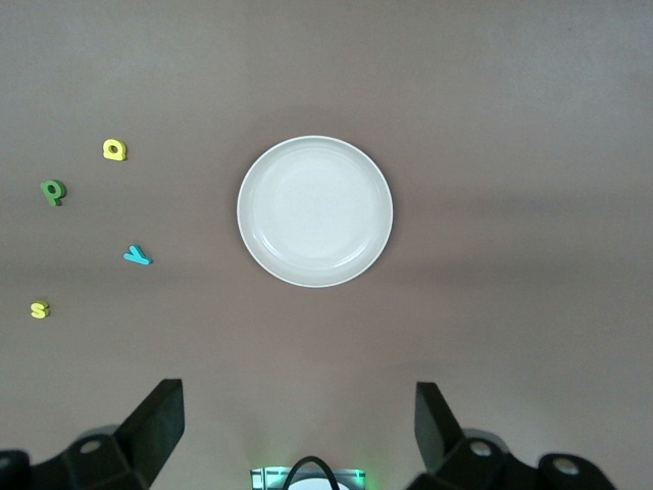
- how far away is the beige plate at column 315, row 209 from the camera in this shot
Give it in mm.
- 522 mm
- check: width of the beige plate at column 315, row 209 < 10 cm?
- Nope
